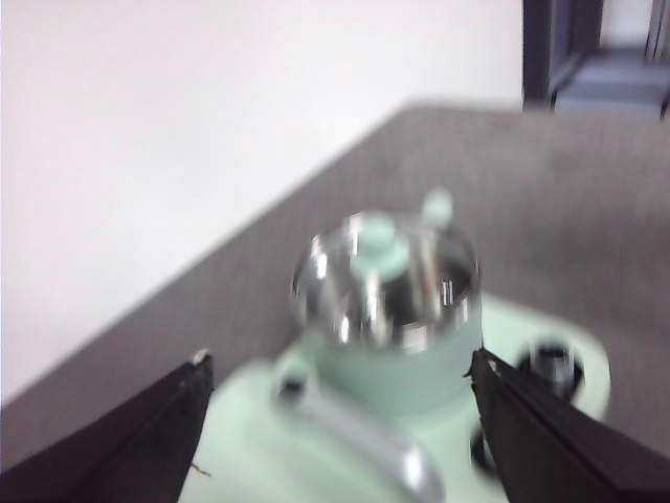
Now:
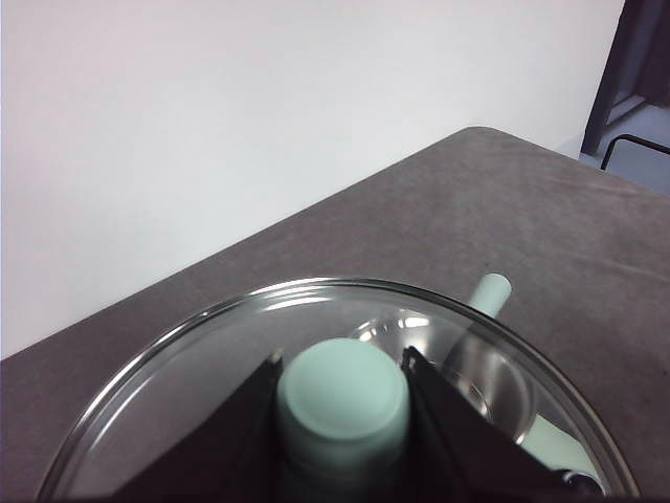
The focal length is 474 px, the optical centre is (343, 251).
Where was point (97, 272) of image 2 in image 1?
[71, 297]
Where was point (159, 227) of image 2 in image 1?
[122, 244]
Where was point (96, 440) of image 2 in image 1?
moved
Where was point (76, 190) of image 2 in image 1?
[33, 217]
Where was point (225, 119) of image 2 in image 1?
[162, 130]
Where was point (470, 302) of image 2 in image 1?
[412, 222]
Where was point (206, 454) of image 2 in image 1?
on the gripper
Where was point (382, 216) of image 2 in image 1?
[336, 195]
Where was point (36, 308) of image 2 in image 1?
[18, 341]
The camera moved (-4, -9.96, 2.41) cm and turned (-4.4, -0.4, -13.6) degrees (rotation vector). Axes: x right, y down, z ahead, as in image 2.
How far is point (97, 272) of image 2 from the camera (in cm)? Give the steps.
Match in image 1: (71, 297)
Lens distortion: small
Without the rotation = (71, 297) rotated by (4.4, 0.4, 13.6) degrees = (76, 196)
Parallax in y = 196 - 272 = -76 px
Pixels from centre = 196 - 251 = -55 px
Depth = (focal length * move down - pixels from centre * move ahead) / parallax = (474 * (-9.96) - (-55) * 2.41) / (-76) = (-4721.04 - (-132.55)) / (-76) = -4588.49 / (-76) = 60.4 cm
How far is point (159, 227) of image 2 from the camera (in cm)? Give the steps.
Match in image 1: (122, 244)
Lens distortion: small
Without the rotation = (122, 244) rotated by (4.4, 0.4, 13.6) degrees = (136, 156)
Parallax in y = 156 - 227 = -71 px
Pixels from centre = 156 - 251 = -95 px
Depth = (focal length * move down - pixels from centre * move ahead) / parallax = (474 * (-9.96) - (-95) * 2.41) / (-71) = (-4721.04 - (-228.95)) / (-71) = -4492.09 / (-71) = 63.3 cm
